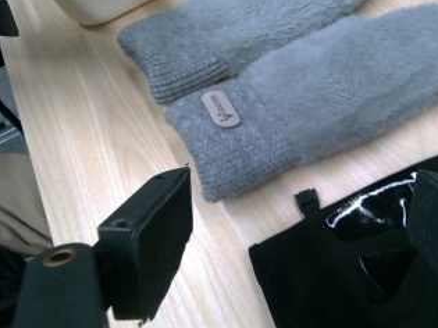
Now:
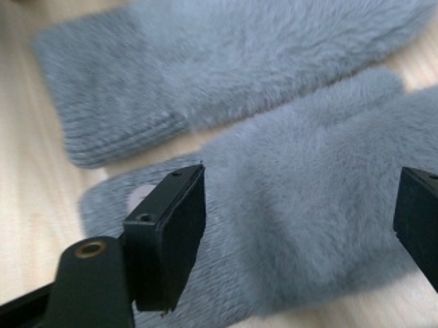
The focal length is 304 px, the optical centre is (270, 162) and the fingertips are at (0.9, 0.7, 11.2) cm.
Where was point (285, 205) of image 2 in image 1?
[305, 80]
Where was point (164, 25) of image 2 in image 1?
[205, 10]
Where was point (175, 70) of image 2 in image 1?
[216, 34]
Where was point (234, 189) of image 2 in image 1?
[269, 83]
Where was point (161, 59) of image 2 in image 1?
[206, 30]
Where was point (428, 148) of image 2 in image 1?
[389, 38]
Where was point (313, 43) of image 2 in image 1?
[303, 5]
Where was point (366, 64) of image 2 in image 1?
[341, 15]
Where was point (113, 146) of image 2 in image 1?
[182, 82]
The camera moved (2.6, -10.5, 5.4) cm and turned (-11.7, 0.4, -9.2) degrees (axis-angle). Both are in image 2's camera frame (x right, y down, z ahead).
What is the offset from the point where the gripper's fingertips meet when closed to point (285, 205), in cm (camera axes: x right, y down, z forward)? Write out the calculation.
In image 1: (305, 80)
Lens distortion: small
Without the rotation = (305, 80) rotated by (11.7, -0.4, 9.2) degrees = (324, 16)
Disparity in y = 16 - 205 = -189 px
Pixels from centre = 16 - 162 = -146 px
Depth = (focal length * move down - pixels from centre * move ahead) / disparity = (304 * (-10.5) - (-146) * 5.4) / (-189) = (-3192 - (-788.4)) / (-189) = -2403.6 / (-189) = 12.7 cm
Right of the camera = (x - centre x) * depth / focal length = (285 - 270) * 12.7 / 304 = 0.6 cm
Down from the camera = (y - centre y) * depth / focal length = (205 - 162) * 12.7 / 304 = 1.8 cm
Offset = (right, down, depth) - fingertips = (0.6, 1.8, 12.7) - (0.9, 0.7, 11.2) = (-0.3, 1.1, 1.5) cm
Between the fingers? maybe
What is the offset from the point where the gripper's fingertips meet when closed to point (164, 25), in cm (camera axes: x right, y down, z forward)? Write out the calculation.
In image 1: (205, 10)
Lens distortion: small
Without the rotation = (205, 10) rotated by (11.7, -0.4, 9.2) degrees = (228, -88)
Disparity in y = -88 - 25 = -113 px
Pixels from centre = -88 - 162 = -250 px
Depth = (focal length * move down - pixels from centre * move ahead) / disparity = (304 * (-10.5) - (-250) * 5.4) / (-113) = (-3192 - (-1350)) / (-113) = -1842 / (-113) = 16.3 cm
Right of the camera = (x - centre x) * depth / focal length = (164 - 270) * 16.3 / 304 = -5.7 cm
Down from the camera = (y - centre y) * depth / focal length = (25 - 162) * 16.3 / 304 = -7.3 cm
Offset = (right, down, depth) - fingertips = (-5.7, -7.3, 16.3) - (0.9, 0.7, 11.2) = (-6.6, -8.0, 5.1) cm
Between the fingers? no
